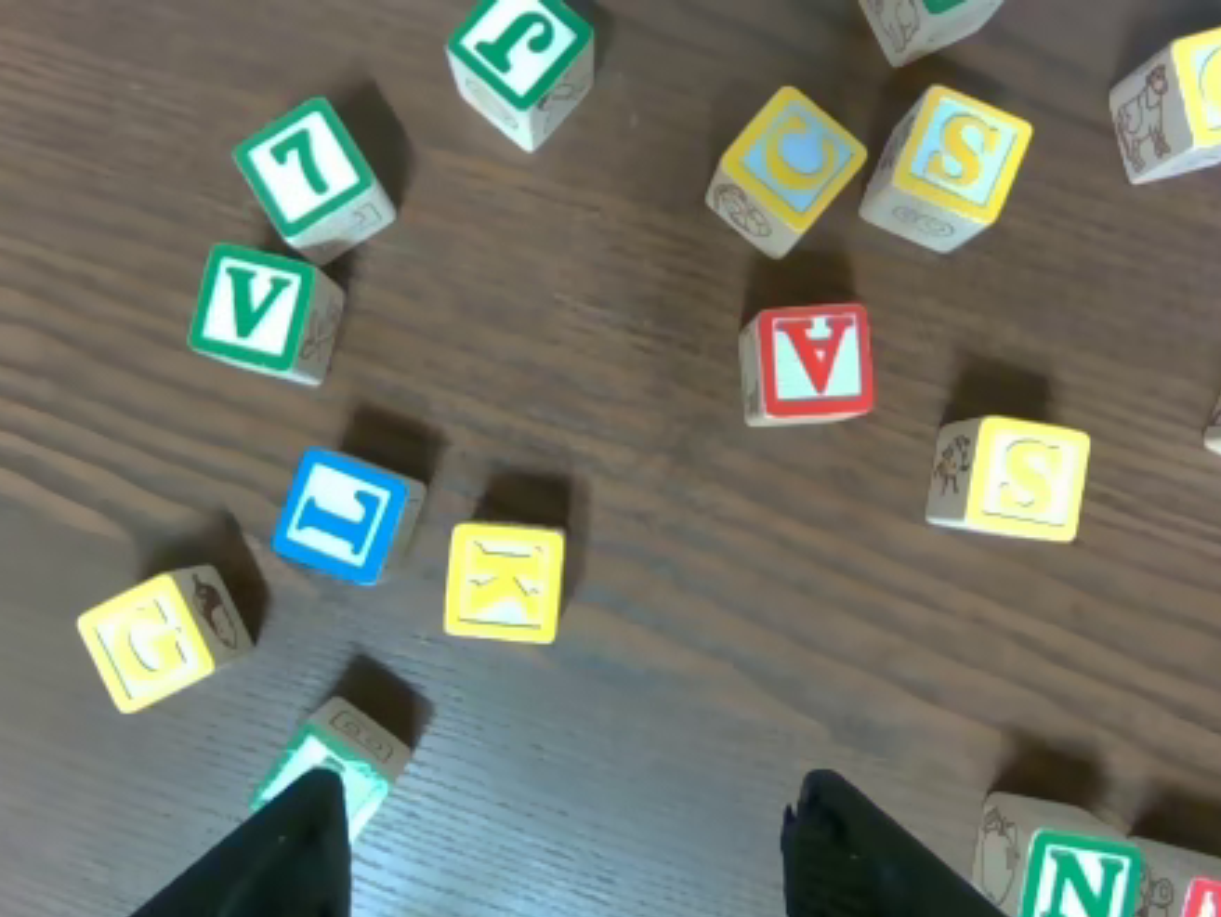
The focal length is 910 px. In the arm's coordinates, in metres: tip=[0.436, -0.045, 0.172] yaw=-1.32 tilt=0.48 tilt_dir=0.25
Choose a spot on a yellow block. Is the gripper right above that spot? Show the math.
Yellow block: at (503, 600)
Spot straight below the gripper: (558, 641)
Gap right in the picture ~ -0.015 m
Gap up in the picture ~ 0.010 m
Picture right, in the arm's axes = (cos(yaw), sin(yaw)) = (cos(-1.32), sin(-1.32)) = (0.248, -0.969)
Picture up, in the arm's axes = (-sin(yaw), cos(yaw)) = (0.969, 0.248)
Move = gap right * picture right + gap up * picture up = -0.015 * (0.248, -0.969) + 0.010 * (0.969, 0.248) = (0.006, 0.017) m
New position = tip + move = (0.436, -0.045) + (0.006, 0.017) = (0.442, -0.028) m
Distance to move = sqrt(0.006**2 + 0.017**2) = 0.018 m
Lined up (within 0.02 m)? 0.018 < 0.02, so yes
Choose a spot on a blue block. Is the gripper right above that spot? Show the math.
Blue block: at (347, 497)
Spot straight below the gripper: (558, 641)
Gap right in the picture ~ -0.058 m
Gap up in the picture ~ 0.037 m
Picture right, in the arm's axes = (cos(yaw), sin(yaw)) = (cos(-1.32), sin(-1.32)) = (0.248, -0.969)
Picture up, in the arm's axes = (-sin(yaw), cos(yaw)) = (0.969, 0.248)
Move = gap right * picture right + gap up * picture up = -0.058 * (0.248, -0.969) + 0.037 * (0.969, 0.248) = (0.021, 0.065) m
New position = tip + move = (0.436, -0.045) + (0.021, 0.065) = (0.457, 0.020) m
Distance to move = sqrt(0.021**2 + 0.065**2) = 0.068 m
Lined up (within 0.02 m)? 0.068 >= 0.02, so no
